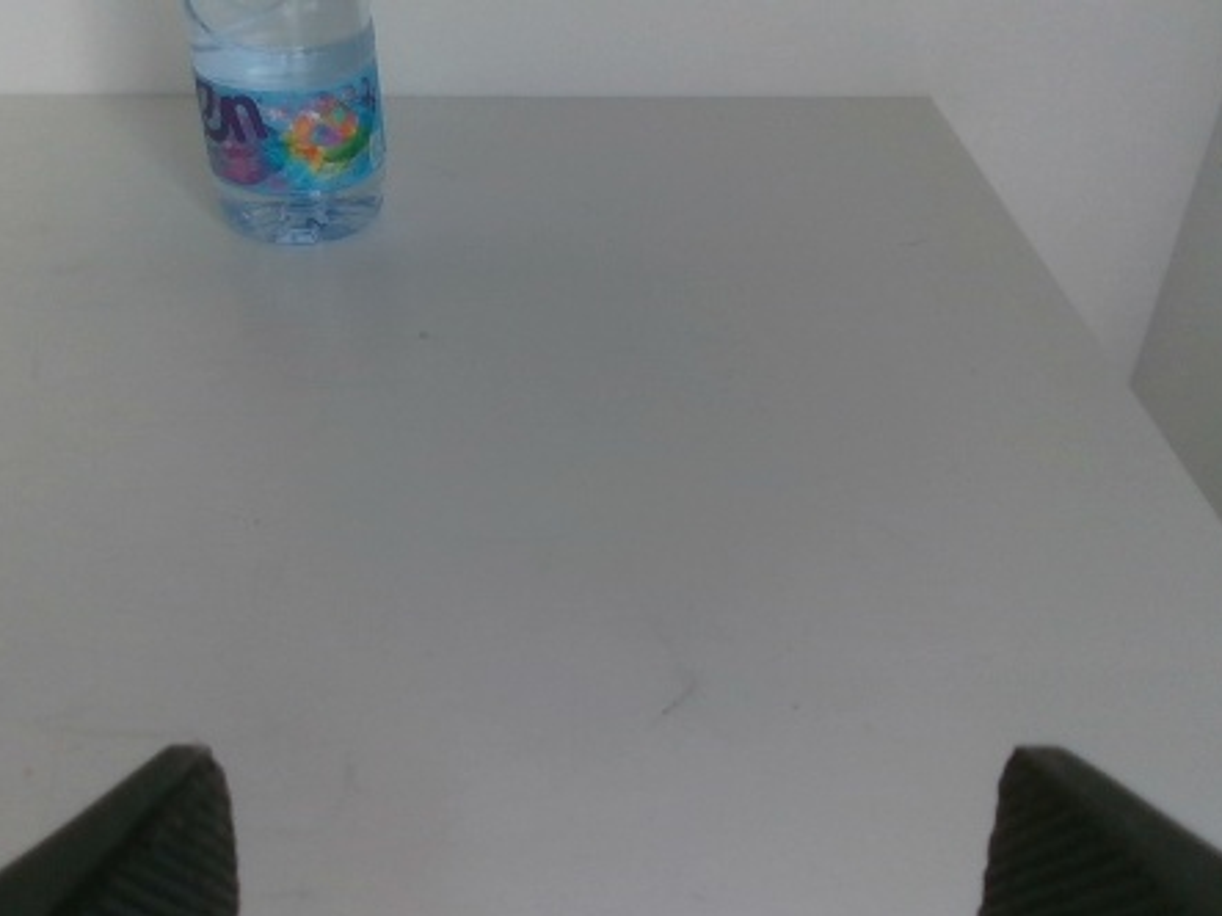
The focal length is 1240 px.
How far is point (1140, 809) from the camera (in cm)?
10.1
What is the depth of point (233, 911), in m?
0.118
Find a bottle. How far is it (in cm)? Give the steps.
Location: (279, 51)
Opposite edges: (204, 127), (379, 107)
Size in pixels = sqrt((379 - 204)^2 + (127 - 107)^2) = 176 px
Actual size ≈ 6.4 cm
Depth = focal length * actual size / size in pixels = 1240 * 6.4 / 176 = 45.1 cm
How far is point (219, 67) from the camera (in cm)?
43.9
